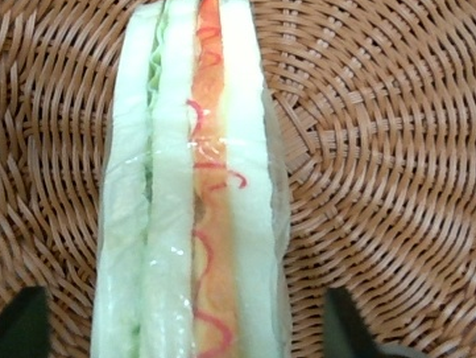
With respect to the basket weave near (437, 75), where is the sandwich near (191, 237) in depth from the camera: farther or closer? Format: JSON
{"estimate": "closer"}

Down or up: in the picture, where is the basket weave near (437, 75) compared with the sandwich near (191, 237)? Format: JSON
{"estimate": "up"}

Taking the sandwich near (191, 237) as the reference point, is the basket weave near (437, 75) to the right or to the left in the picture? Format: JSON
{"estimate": "right"}

